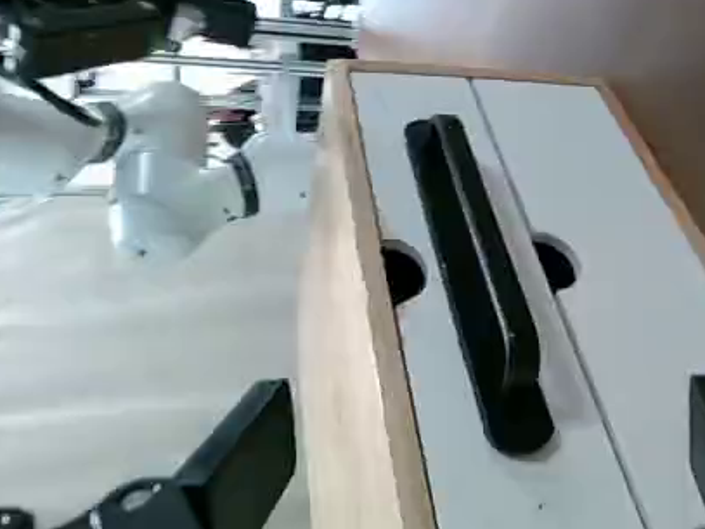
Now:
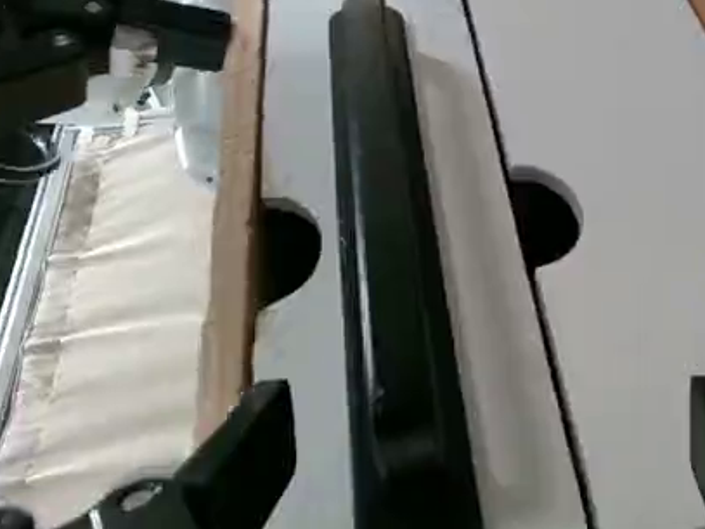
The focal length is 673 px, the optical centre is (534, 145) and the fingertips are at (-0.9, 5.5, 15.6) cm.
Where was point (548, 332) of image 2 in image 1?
[568, 325]
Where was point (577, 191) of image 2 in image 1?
[574, 249]
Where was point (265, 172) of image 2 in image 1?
[382, 222]
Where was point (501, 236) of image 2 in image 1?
[534, 270]
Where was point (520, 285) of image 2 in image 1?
[548, 298]
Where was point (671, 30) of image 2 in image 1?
[617, 154]
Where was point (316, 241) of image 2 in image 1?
[417, 268]
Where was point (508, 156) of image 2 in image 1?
[530, 226]
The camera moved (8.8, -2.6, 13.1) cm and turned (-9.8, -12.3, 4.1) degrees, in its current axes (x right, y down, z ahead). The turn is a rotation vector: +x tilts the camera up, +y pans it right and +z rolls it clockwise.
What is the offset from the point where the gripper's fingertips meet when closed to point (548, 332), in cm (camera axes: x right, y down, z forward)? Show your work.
In image 1: (568, 325)
Lens distortion: small
Corrected for the turn = (568, 325) rotated by (9.8, 12.3, -4.1) degrees = (723, 202)
Parallax in x = 723 - 548 = 175 px
Pixels from centre = 723 - 534 = 189 px
Depth = (focal length * move right - pixels from centre * move ahead) / parallax = (673 * 8.8 - 189 * 13.1) / 175 = (5922.4 - 2475.9) / 175 = 3446.5 / 175 = 19.7 cm
Right of the camera = (x - centre x) * depth / focal length = (548 - 534) * 19.7 / 673 = 0.4 cm
Down from the camera = (y - centre y) * depth / focal length = (332 - 145) * 19.7 / 673 = 5.5 cm
From the fingertips = (right, down, depth) - fingertips = (0.4, 5.5, 19.7) - (-0.9, 5.5, 15.6) = (1.3, 0.0, 4.1) cm
Between the fingers? no
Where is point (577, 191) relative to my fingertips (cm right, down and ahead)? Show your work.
In image 1: (574, 249)
Lens distortion: small
Corrected for the turn = (574, 249) rotated by (9.8, 12.3, -4.1) degrees = (726, 126)
Parallax in x = 726 - 577 = 149 px
Pixels from centre = 726 - 534 = 192 px
Depth = (focal length * move right - pixels from centre * move ahead) / parallax = (673 * 8.8 - 192 * 13.1) / 149 = (5922.4 - 2515.2) / 149 = 3407.2 / 149 = 22.9 cm
Right of the camera = (x - centre x) * depth / focal length = (577 - 534) * 22.9 / 673 = 1.5 cm
Down from the camera = (y - centre y) * depth / focal length = (191 - 145) * 22.9 / 673 = 1.6 cm
From the fingertips = (right, down, depth) - fingertips = (1.5, 1.6, 22.9) - (-0.9, 5.5, 15.6) = (2.4, -3.9, 7.3) cm
Between the fingers? no
